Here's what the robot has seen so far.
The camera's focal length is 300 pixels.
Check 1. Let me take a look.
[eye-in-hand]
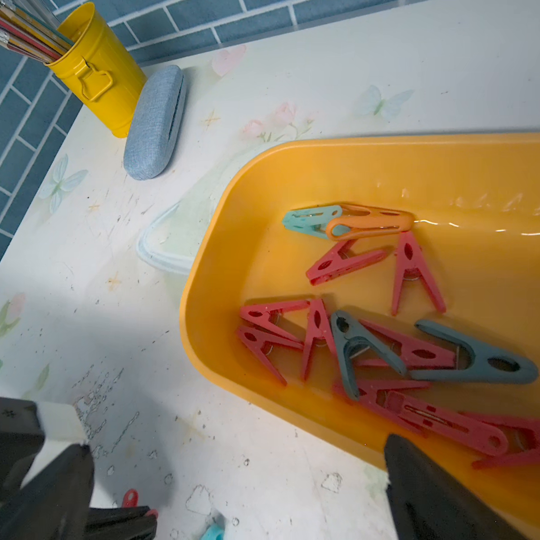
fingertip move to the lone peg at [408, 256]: Right 125 millimeters; up 6 millimeters; forward 138 millimeters.
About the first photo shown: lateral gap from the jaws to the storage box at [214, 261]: Left 13 millimeters.
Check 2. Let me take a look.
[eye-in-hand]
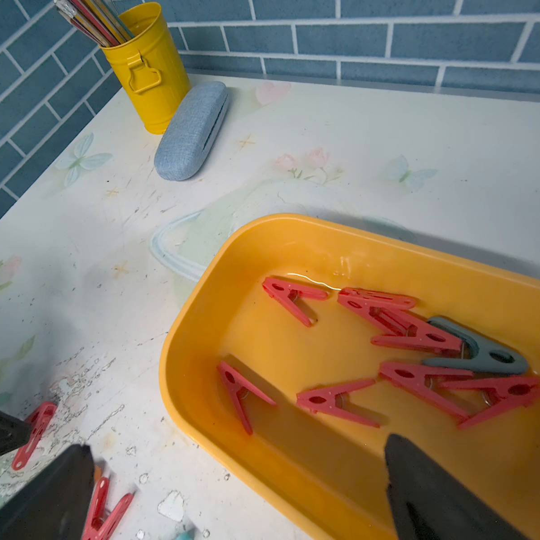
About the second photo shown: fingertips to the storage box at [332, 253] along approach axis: 164 millimeters.
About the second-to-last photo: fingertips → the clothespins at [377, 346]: 135 millimeters.
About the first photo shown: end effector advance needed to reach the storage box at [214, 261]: 150 millimeters.
